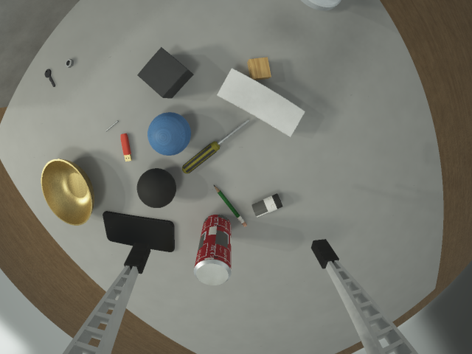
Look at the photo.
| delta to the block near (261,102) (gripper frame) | Right 0.053 meters / up 0.085 meters / forward 0.196 meters. |
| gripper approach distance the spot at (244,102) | 0.197 meters. |
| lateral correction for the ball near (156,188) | Left. |
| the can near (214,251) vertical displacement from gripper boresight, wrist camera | Down 0.113 meters. |
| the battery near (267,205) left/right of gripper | Right. |
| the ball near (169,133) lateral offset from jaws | Left 0.075 meters. |
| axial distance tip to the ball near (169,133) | 0.183 meters. |
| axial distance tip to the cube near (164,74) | 0.197 meters. |
